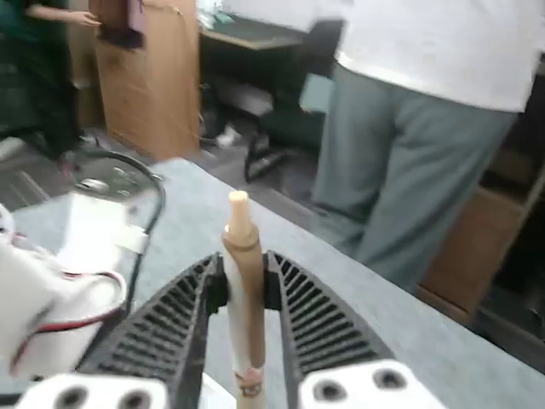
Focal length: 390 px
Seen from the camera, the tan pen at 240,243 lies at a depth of 0.12 metres.
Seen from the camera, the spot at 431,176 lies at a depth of 0.66 metres.
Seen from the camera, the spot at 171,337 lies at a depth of 0.09 metres.
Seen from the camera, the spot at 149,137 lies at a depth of 1.91 metres.
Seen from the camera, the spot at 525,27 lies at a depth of 0.52 metres.
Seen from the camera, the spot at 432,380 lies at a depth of 0.44 metres.
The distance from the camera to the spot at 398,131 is 0.68 metres.
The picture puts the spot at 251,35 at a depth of 1.77 metres.
